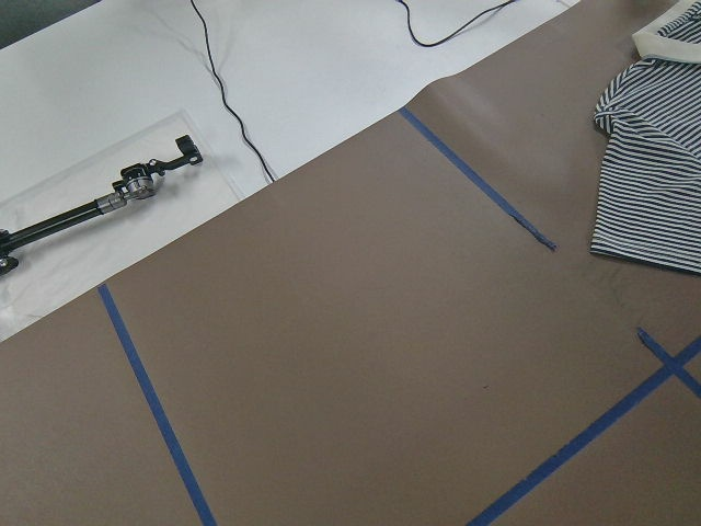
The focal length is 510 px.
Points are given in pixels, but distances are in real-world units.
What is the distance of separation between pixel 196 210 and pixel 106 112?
0.910 ft

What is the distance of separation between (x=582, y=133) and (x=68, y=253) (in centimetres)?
68.0

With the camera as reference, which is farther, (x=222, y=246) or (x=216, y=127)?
(x=216, y=127)

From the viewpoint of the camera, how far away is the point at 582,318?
47.5 centimetres

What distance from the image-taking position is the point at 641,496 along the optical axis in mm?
400

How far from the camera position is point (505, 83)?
2.052 ft

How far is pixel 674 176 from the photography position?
53.5cm

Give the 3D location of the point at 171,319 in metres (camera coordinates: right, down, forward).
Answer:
(-0.185, 0.055, 0.524)

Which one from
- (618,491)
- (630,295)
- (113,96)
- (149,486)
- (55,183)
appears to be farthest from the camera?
(113,96)

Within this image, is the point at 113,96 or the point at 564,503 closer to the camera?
the point at 564,503

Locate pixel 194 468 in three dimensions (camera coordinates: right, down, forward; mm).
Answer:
(-138, 179, 450)

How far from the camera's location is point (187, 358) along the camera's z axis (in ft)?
1.646

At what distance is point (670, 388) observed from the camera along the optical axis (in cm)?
43.6

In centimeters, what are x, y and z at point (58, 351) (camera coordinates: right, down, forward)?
(-30.0, 8.7, 52.1)

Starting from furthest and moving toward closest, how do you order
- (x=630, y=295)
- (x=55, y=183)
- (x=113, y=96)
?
(x=113, y=96)
(x=55, y=183)
(x=630, y=295)

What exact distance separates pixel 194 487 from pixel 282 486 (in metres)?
0.078

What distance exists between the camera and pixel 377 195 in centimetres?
56.8

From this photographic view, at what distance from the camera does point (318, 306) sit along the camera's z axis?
0.512 meters

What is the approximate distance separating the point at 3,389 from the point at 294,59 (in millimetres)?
631

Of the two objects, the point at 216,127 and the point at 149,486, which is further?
the point at 216,127

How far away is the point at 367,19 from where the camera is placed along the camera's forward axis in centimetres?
87.7

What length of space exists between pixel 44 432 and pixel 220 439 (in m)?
0.175

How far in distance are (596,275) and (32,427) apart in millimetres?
562
